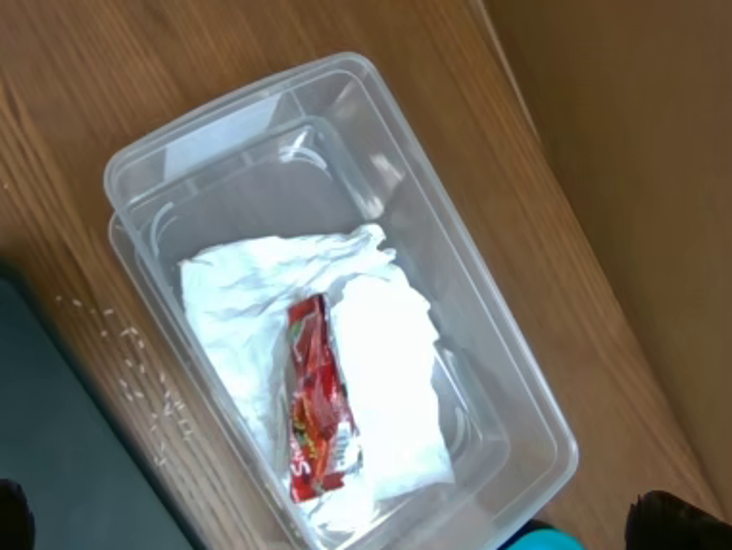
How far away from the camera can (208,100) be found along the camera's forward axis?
463 millimetres

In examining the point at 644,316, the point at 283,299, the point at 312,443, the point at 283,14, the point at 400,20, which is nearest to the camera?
the point at 312,443

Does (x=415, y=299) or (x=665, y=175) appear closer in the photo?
(x=415, y=299)

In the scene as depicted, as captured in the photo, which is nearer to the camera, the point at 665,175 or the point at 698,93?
the point at 698,93

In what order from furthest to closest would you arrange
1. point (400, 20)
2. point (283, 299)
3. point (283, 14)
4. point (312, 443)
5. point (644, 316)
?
point (644, 316), point (400, 20), point (283, 14), point (283, 299), point (312, 443)

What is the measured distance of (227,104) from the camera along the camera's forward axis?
367mm

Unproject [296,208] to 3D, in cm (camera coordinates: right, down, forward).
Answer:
(-5.3, -5.0, 47.3)

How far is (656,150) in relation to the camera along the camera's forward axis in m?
0.50

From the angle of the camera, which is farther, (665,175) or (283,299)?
(665,175)

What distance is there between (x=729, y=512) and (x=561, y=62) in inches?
17.51

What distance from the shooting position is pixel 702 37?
0.43 m

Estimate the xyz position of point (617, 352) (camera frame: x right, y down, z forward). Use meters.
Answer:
(0.228, 0.071, 0.578)

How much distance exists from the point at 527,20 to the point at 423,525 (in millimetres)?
429

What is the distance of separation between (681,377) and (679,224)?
0.508ft

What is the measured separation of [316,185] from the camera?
0.48 metres

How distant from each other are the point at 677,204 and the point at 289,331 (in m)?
0.32

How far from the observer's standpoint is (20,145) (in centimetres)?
41.0

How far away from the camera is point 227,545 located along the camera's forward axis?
42.7 cm

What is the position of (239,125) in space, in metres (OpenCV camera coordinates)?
(-0.082, -0.095, 0.401)

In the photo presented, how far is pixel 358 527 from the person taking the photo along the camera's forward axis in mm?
454

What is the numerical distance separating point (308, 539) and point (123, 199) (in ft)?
0.77

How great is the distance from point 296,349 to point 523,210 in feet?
0.83

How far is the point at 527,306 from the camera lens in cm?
54.7
